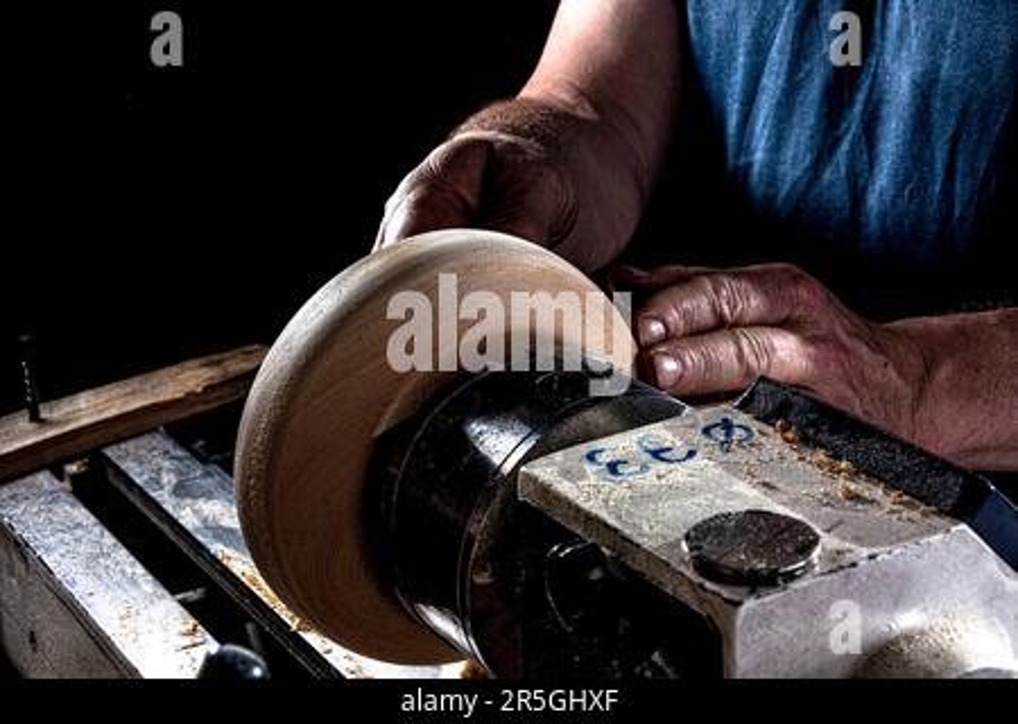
Prompt: Do you know how wide the wooden bowl is?
Response: 7.9 inches

Prompt: camera to the wooden bowl distance pls
Response: 38.4 inches

